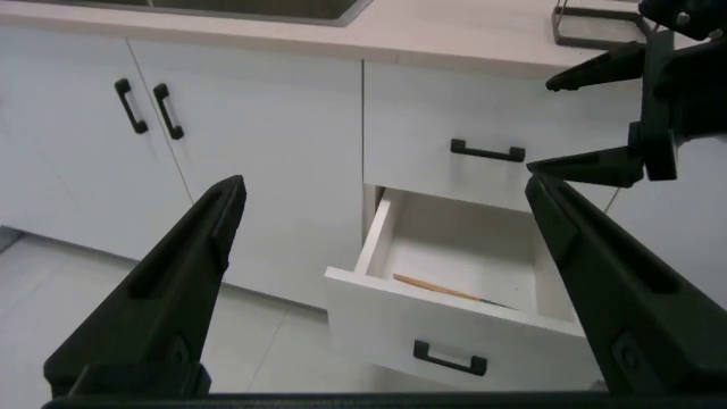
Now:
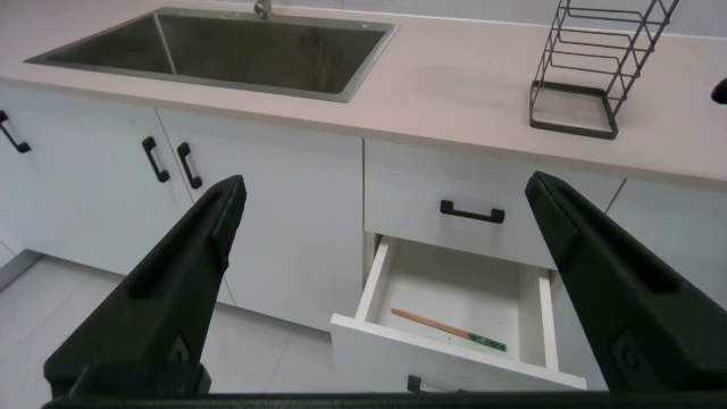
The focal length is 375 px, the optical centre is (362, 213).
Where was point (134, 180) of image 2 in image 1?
[110, 134]
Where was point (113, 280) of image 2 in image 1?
[97, 259]
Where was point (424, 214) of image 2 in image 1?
[432, 155]
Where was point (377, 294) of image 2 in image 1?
[378, 255]
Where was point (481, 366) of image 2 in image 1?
[501, 322]
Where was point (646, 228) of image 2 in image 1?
[693, 162]
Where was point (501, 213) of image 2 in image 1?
[521, 151]
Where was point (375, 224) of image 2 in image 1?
[376, 172]
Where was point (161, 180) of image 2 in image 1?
[138, 131]
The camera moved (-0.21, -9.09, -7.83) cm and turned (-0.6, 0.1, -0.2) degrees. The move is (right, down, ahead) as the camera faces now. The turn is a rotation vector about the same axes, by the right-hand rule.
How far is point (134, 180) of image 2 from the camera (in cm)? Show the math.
Match in image 1: (110, 134)
Lens distortion: small
Corrected for the turn = (110, 134) rotated by (0.6, -0.1, 0.2) degrees = (109, 129)
Shift in y = 129 - 180 = -51 px
Pixels from centre = 129 - 213 = -84 px
Depth = (focal length * move down - pixels from centre * move ahead) / shift = (375 * (-9.09) - (-84) * (-7.83)) / (-51) = (-3408.75 - 657.72) / (-51) = -4066.47 / (-51) = 79.7 cm
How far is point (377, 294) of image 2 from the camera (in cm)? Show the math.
Match in image 1: (378, 255)
Lens distortion: small
Corrected for the turn = (378, 255) rotated by (0.6, -0.1, 0.2) degrees = (377, 251)
Shift in y = 251 - 294 = -43 px
Pixels from centre = 251 - 213 = 38 px
Depth = (focal length * move down - pixels from centre * move ahead) / shift = (375 * (-9.09) - 38 * (-7.83)) / (-43) = (-3408.75 - (-297.54)) / (-43) = -3111.21 / (-43) = 72.4 cm
